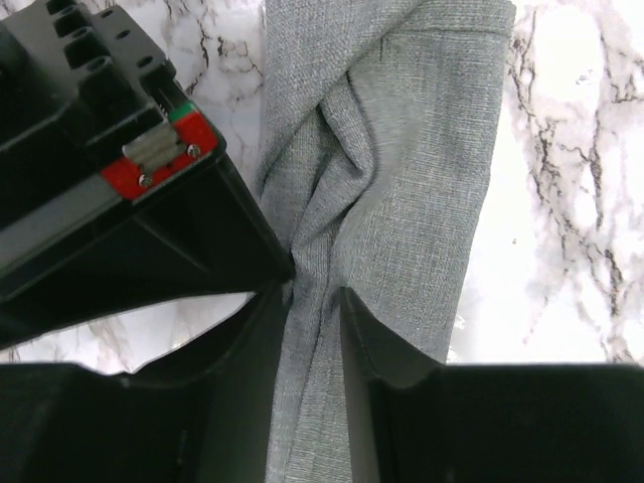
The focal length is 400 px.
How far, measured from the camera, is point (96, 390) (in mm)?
36

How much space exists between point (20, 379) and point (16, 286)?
0.058 m

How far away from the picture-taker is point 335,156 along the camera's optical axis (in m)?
0.157

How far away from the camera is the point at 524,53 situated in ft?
0.499

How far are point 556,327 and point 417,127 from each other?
10.8 centimetres

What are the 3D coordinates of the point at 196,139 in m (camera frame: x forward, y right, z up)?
(0.079, -0.026, 0.021)

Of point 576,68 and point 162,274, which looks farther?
point 576,68

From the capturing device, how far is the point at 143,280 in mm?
113

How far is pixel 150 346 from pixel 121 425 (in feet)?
0.504

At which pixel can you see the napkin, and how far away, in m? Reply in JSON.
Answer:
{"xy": [413, 151], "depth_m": 0.154}

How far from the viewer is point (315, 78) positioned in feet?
0.466

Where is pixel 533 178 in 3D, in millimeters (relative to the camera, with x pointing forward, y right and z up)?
(161, 86, 28)

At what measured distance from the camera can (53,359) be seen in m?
0.182

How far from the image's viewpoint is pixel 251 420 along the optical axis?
89 millimetres

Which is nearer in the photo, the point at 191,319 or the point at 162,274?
the point at 162,274

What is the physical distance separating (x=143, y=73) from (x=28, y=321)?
2.58 inches

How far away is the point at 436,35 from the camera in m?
0.145

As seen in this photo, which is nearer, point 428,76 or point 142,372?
point 142,372
